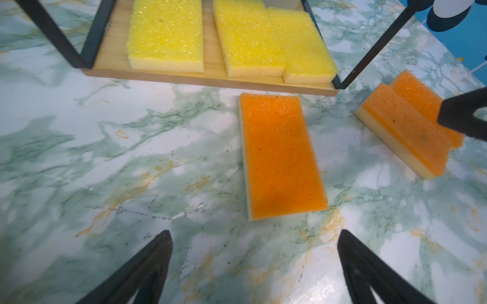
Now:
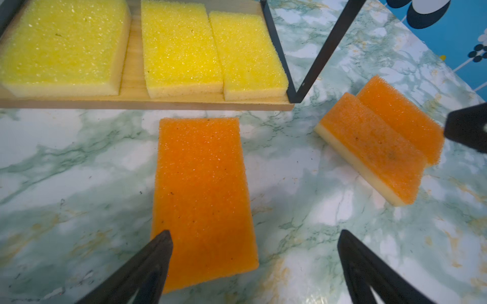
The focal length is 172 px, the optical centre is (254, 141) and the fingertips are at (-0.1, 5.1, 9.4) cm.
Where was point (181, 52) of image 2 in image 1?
[252, 40]
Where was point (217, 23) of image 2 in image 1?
[275, 17]
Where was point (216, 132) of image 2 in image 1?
[284, 106]
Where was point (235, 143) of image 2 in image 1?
[300, 116]
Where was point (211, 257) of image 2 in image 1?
[294, 197]
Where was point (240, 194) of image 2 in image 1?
[309, 154]
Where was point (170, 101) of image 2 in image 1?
[241, 81]
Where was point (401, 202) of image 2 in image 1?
[430, 174]
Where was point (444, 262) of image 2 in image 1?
[465, 226]
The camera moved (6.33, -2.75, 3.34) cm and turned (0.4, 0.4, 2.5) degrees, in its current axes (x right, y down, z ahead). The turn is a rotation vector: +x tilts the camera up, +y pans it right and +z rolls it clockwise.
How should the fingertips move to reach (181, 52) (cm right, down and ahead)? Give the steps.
In image 1: (252, 40)
Lens distortion: small
With the camera's turn undone = (252, 40) rotated by (-0.4, -0.4, -2.5) degrees = (246, 42)
Shift in x = 246 − 181 = 65 px
Pixels from centre = 246 − 254 = -8 px
Depth = (focal length × move right − pixels from centre × move ahead) / shift = (172 × 6.33 − (-8) × 3.34) / 65 = (1088.76 − (-26.72)) / 65 = 1115.48 / 65 = 17.2 cm
Right of the camera ≈ -7.4 cm
Down from the camera ≈ -8.3 cm
From the fingertips = (right, down, depth) − fingertips = (-7.4, -8.3, 17.2) − (-0.1, 5.1, 9.4) = (-7.3, -13.4, 7.8) cm
Between the fingers? no
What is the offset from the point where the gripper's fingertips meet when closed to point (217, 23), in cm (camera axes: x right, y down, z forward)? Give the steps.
In image 1: (275, 17)
Lens distortion: small
With the camera's turn undone = (275, 17) rotated by (-0.4, -0.4, -2.5) degrees = (268, 18)
Shift in x = 268 − 217 = 51 px
Pixels from centre = 268 − 254 = 14 px
Depth = (focal length × move right − pixels from centre × move ahead) / shift = (172 × 6.33 − 14 × 3.34) / 51 = (1088.76 − 46.76) / 51 = 1042 / 51 = 20.4 cm
Right of the camera ≈ -4.5 cm
Down from the camera ≈ -13.1 cm
From the fingertips = (right, down, depth) − fingertips = (-4.5, -13.1, 20.4) − (-0.1, 5.1, 9.4) = (-4.4, -18.2, 11.0) cm
Between the fingers? no
